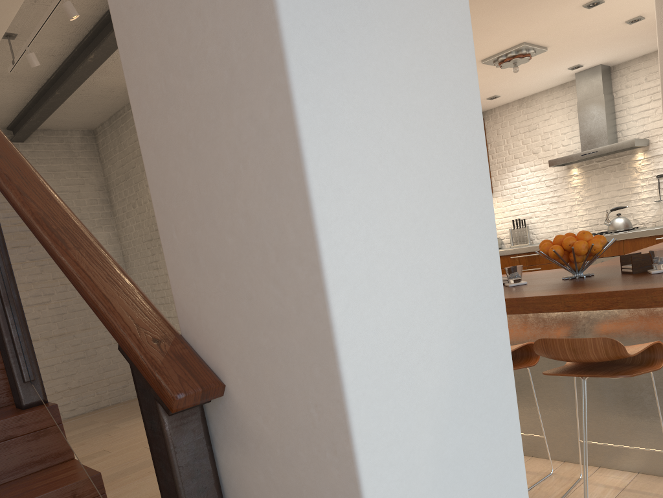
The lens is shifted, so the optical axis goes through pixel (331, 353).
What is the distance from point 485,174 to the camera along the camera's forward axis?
1024mm

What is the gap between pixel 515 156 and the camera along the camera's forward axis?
767 centimetres

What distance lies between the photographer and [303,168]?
29.4 inches

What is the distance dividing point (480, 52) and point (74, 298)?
5.10 m

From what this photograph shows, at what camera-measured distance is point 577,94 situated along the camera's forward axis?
664cm

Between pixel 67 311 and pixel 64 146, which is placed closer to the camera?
pixel 67 311

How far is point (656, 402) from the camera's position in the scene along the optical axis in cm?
250

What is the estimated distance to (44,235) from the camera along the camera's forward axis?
1237 millimetres

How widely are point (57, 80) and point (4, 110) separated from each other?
94cm

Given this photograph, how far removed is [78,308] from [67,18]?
3.38m

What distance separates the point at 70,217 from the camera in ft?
4.31

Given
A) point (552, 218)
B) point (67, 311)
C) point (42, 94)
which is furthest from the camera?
point (552, 218)

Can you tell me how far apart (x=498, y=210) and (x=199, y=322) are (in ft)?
25.4

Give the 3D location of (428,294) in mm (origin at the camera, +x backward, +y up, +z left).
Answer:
(-917, 97, -157)

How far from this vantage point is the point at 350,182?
80 cm

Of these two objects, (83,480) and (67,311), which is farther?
(83,480)

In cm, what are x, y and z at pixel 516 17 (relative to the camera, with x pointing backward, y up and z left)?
(-447, 267, -146)

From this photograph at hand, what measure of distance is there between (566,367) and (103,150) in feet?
18.5

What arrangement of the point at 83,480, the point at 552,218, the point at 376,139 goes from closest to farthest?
the point at 376,139, the point at 83,480, the point at 552,218

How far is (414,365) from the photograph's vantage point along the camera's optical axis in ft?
2.93

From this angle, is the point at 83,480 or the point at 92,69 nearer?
the point at 83,480

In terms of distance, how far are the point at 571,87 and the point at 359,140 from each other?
24.3 ft

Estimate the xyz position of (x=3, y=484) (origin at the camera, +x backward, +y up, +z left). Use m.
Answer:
(-1.70, -0.39, 0.99)
